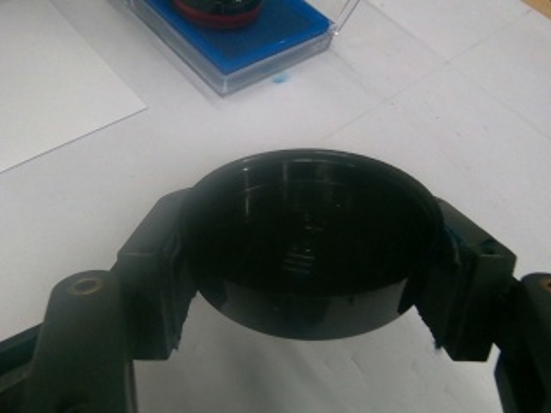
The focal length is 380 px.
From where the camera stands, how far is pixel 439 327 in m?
0.08

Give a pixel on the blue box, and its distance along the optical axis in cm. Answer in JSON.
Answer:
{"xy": [266, 40], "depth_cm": 20.5}

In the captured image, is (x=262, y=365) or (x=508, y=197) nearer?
(x=262, y=365)

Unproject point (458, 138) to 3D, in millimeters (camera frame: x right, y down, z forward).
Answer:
(106, -39, 217)

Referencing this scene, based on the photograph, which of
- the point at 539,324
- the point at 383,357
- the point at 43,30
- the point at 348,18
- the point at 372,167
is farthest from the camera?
the point at 348,18

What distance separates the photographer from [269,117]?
19.5 cm

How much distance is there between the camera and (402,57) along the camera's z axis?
9.83 inches

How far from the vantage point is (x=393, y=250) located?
0.331 ft

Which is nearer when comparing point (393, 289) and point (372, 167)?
point (393, 289)

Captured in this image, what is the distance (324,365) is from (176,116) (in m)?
0.13

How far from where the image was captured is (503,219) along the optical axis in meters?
0.19

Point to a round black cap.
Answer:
(305,236)

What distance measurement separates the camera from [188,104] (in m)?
0.19

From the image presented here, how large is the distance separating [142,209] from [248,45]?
10.7 cm

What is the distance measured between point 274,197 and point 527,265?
5.43 inches

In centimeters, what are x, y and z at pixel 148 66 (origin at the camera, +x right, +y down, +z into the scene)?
(-6.7, -7.4, 19.6)

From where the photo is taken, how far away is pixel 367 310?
0.08 metres

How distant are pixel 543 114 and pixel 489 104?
0.129 feet

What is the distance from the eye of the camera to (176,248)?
0.08 meters
